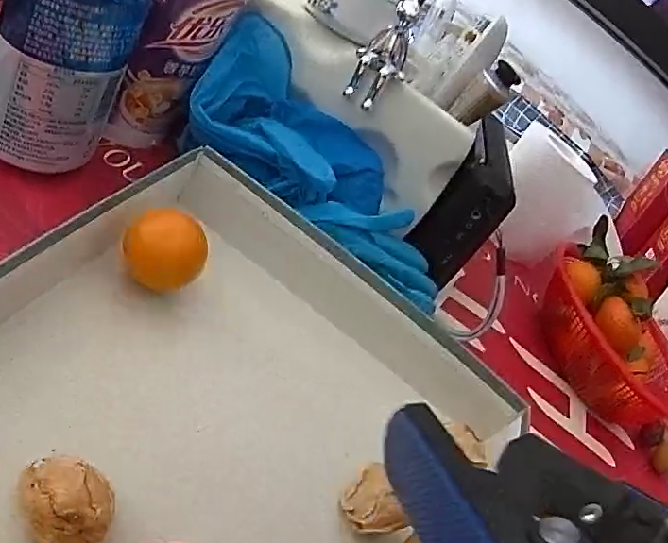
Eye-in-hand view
<question>Guess how far pixel column 605, row 266 is from the lens.
[A] 96 millimetres
[B] 418 millimetres
[C] 200 millimetres</question>
<answer>B</answer>
<question>Guess how far pixel column 31, row 8 is from the lens.
[A] 190 millimetres
[B] 93 millimetres
[C] 793 millimetres
[D] 388 millimetres</question>
<answer>A</answer>
<question>Guess how far pixel column 178, row 360 is from the lens.
[A] 115 millimetres
[B] 217 millimetres</question>
<answer>B</answer>
<question>Guess how far pixel column 450, row 288 is from the lens.
[A] 398 millimetres
[B] 771 millimetres</question>
<answer>A</answer>
<question>Guess how far pixel column 81, row 94 is from the lens.
[A] 325 millimetres
[B] 223 millimetres
[C] 688 millimetres
[D] 473 millimetres</question>
<answer>B</answer>
<question>Guess how far pixel column 590, row 95 is from the lens.
[A] 2775 millimetres
[B] 1155 millimetres
[C] 1790 millimetres
[D] 4302 millimetres</question>
<answer>C</answer>
<question>Distance of pixel column 233, row 116 from the lens?
[A] 141 millimetres
[B] 208 millimetres
[C] 306 millimetres</question>
<answer>C</answer>
